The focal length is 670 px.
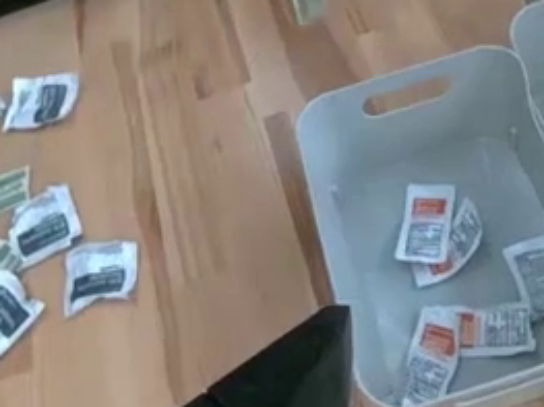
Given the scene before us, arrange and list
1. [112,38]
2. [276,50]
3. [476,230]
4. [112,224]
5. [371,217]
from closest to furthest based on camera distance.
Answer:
[476,230], [371,217], [112,224], [276,50], [112,38]

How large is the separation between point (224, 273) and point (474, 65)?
0.208m

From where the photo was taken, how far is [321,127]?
406 mm

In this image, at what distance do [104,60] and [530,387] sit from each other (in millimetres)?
439

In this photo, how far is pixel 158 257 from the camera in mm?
476

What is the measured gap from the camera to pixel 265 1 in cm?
58.2

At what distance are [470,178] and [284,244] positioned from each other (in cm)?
13.0

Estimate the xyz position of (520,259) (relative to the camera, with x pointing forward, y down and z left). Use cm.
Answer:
(38.5, 3.4, -15.0)

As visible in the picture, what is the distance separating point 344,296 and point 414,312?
64 mm

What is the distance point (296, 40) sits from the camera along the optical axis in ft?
1.793

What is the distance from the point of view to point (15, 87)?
0.604 m

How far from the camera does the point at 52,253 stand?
503mm

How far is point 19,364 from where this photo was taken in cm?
46.5

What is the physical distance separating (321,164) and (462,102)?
0.097 m

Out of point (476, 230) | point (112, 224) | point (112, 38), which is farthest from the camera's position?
point (112, 38)

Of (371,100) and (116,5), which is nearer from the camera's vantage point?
(371,100)

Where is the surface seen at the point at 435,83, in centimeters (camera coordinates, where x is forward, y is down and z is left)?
(46.7, -8.6, -11.7)

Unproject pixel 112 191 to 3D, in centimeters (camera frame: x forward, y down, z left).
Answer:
(52.0, -0.9, 11.0)

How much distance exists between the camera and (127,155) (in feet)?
1.752

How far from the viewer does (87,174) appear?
53.6 cm

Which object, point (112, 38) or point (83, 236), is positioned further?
point (112, 38)

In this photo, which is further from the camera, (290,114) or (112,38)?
(112,38)

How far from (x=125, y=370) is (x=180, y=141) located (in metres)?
0.174
